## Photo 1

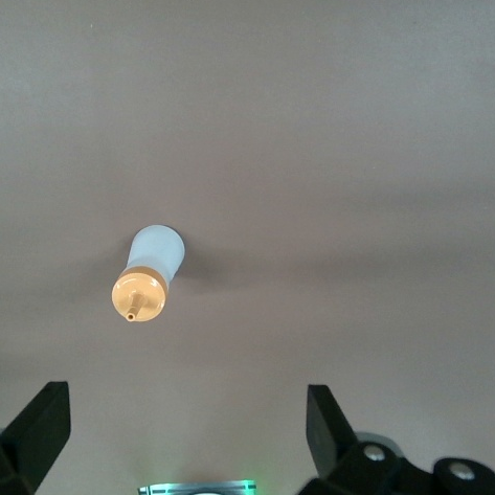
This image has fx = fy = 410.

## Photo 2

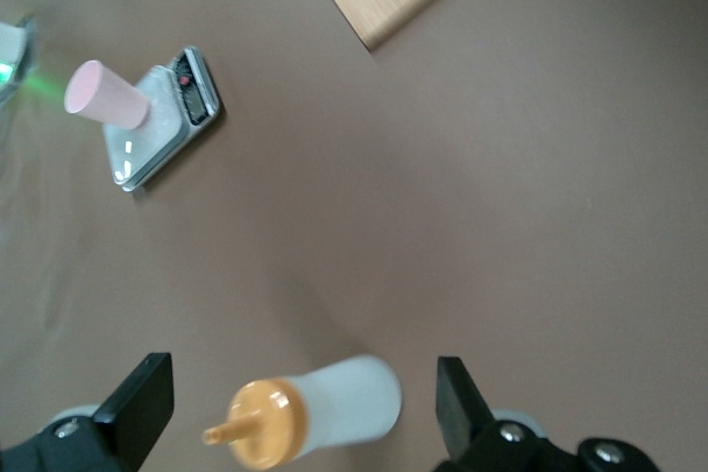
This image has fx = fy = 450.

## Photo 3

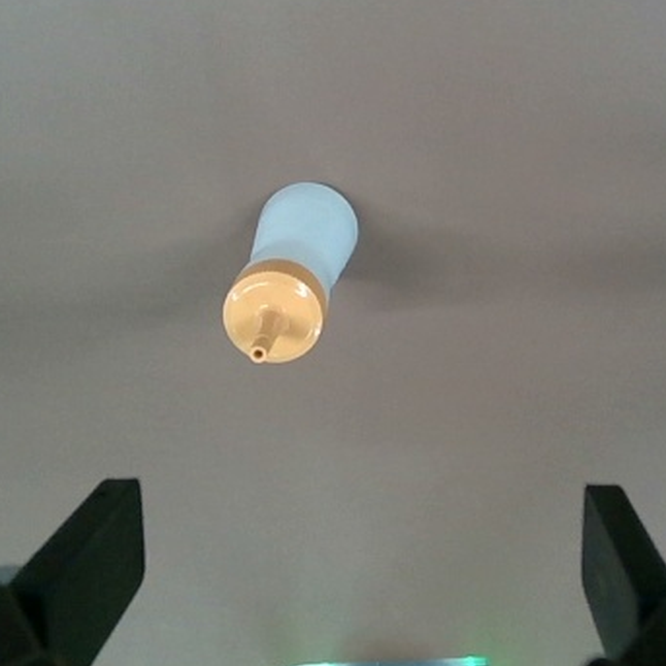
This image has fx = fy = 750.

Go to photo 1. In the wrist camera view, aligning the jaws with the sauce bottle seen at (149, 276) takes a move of 5.4 cm to the left and 0.3 cm up.
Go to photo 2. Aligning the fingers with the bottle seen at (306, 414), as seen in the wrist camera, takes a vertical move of 10.2 cm down.
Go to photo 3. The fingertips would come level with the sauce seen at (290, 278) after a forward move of 22.8 cm.
